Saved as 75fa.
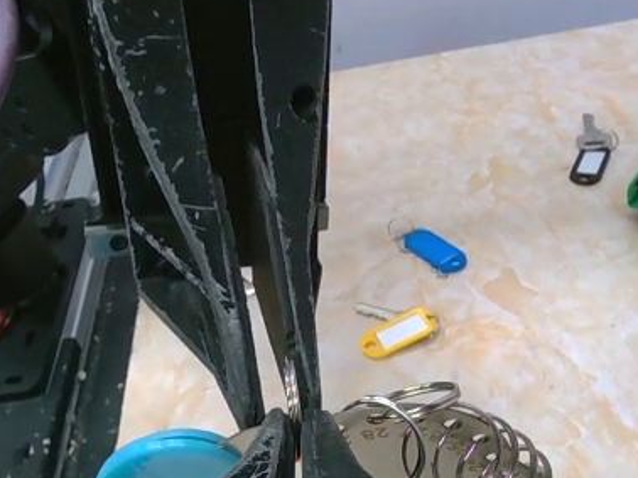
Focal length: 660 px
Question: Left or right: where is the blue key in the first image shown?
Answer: right

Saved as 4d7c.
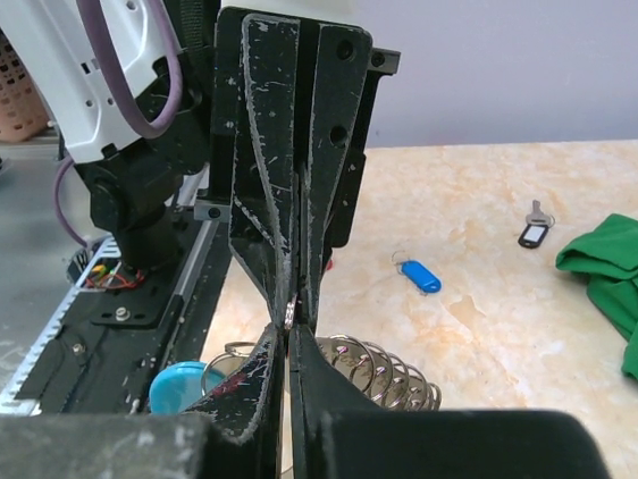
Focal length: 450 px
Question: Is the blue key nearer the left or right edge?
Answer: right

